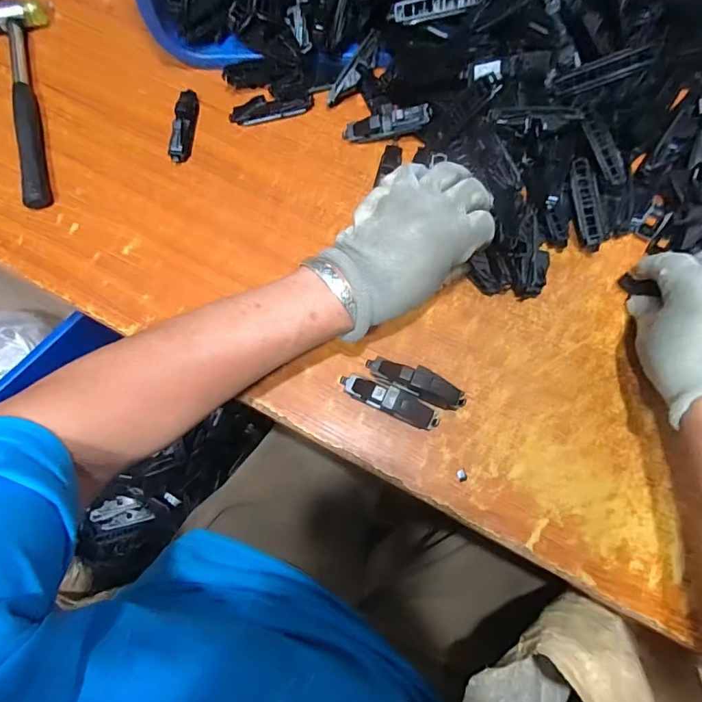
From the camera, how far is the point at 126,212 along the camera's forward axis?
0.413m

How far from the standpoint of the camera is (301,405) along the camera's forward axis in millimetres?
367

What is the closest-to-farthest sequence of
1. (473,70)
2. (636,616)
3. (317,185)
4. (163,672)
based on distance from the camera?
(163,672) < (636,616) < (473,70) < (317,185)

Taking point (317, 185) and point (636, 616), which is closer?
point (636, 616)

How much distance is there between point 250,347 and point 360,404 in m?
0.114

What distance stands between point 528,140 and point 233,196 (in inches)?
10.50

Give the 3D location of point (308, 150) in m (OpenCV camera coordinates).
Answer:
(-0.042, -0.195, 0.439)

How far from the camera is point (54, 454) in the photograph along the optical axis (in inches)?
9.22

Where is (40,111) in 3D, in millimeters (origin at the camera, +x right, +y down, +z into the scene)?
(-312, -239, 441)

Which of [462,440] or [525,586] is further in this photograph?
[525,586]

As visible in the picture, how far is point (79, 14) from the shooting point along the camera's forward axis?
479 millimetres

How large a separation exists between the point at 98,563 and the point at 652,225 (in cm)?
82.2

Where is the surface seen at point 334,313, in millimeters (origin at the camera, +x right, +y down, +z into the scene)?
(-12, -26, 316)

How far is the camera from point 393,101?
0.445 meters

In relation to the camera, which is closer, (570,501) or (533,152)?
(570,501)

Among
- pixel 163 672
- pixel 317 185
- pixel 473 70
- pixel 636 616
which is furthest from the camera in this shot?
pixel 317 185

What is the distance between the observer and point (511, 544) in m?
0.339

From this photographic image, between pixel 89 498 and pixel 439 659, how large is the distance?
0.342m

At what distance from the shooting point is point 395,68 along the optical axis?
17.09 inches

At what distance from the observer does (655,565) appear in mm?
338

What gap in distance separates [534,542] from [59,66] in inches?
25.02

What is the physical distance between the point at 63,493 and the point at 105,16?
514mm

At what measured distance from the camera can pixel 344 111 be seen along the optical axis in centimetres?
45.1
